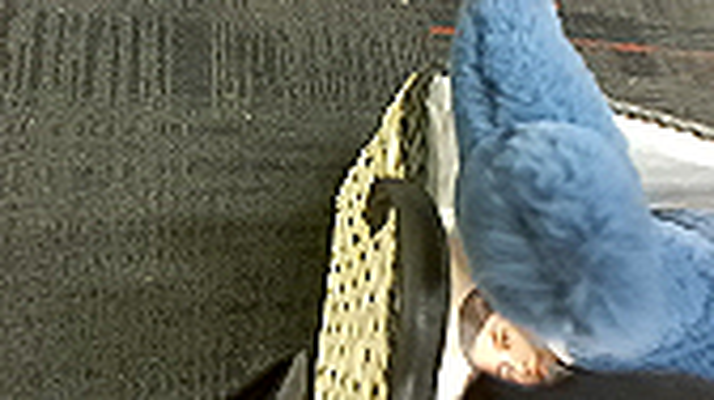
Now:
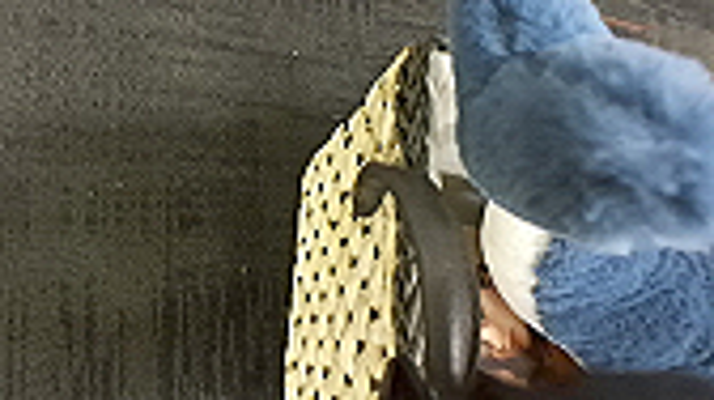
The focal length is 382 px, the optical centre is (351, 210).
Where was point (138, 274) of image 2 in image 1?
out of view
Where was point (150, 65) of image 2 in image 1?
[193, 202]
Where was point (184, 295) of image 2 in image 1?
out of view
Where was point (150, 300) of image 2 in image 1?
out of view
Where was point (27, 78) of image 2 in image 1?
[57, 241]
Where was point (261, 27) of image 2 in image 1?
[316, 137]
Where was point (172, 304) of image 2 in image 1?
out of view
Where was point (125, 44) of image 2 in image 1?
[165, 183]
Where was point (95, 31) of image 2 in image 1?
[133, 175]
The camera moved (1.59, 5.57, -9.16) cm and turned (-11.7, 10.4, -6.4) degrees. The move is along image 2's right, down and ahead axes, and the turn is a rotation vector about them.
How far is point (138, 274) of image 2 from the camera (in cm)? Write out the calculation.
Same point in image 1: out of view, so can't triangulate
Depth ≈ 34.8 cm
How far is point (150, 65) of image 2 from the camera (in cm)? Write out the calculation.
Same point in image 1: (193, 202)
Lens distortion: small
Corrected for the turn = (193, 202) rotated by (11.7, -10.4, 6.4) degrees = (104, 93)
Shift in x = 104 - 150 = -46 px
Pixels from centre = 104 - 351 = -247 px
Depth = (focal length · move right - pixels from centre · move ahead) / shift = (382 · 1.59 - (-247) · (-9.16)) / (-46) = (607.38 - 2262.52) / (-46) = -1655.14 / (-46) = 36.0 cm
